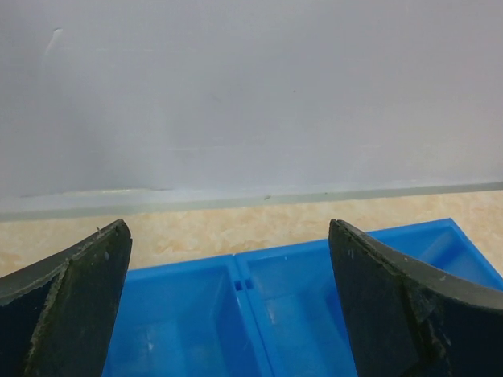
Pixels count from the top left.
### In the direction the gripper is pointing, how far off is the blue divided bin @ x=286, y=272 (cm)? Roughly is fine.
approx. 10 cm

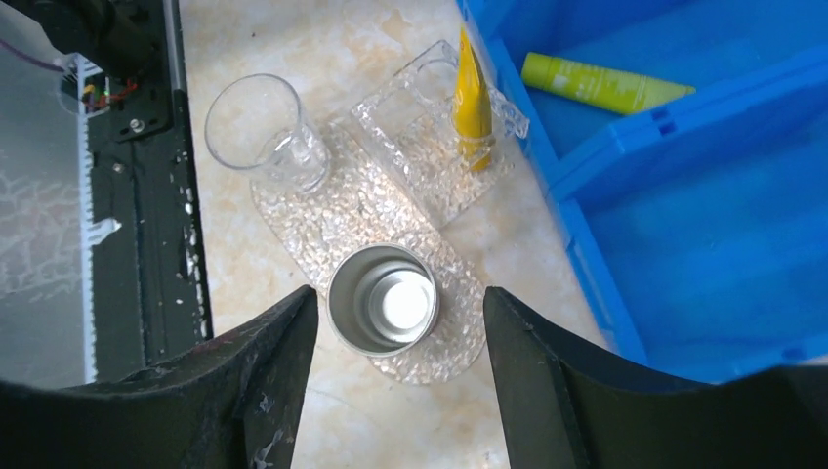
### In the direction the gripper is pointing, how far off is the green tube @ x=622, y=92 (cm)? Roughly is fine.
approx. 25 cm

